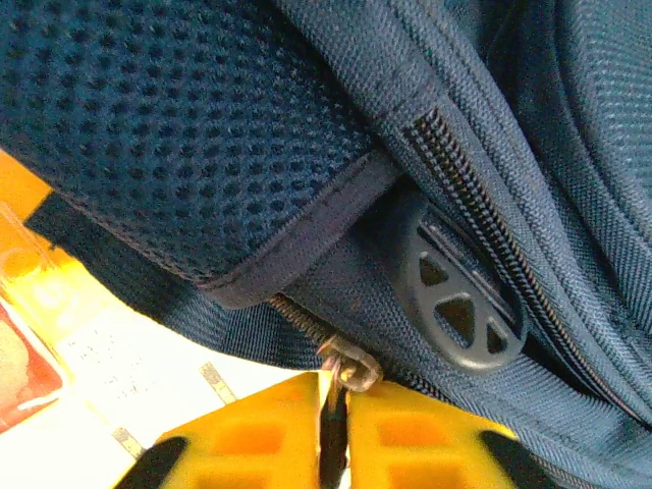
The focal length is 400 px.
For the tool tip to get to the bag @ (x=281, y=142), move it 9 millimeters to the left, 59 millimeters up and 5 millimeters back.
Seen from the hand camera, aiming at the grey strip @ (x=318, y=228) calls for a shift up.
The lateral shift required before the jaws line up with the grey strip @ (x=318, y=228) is 3 millimeters to the left.
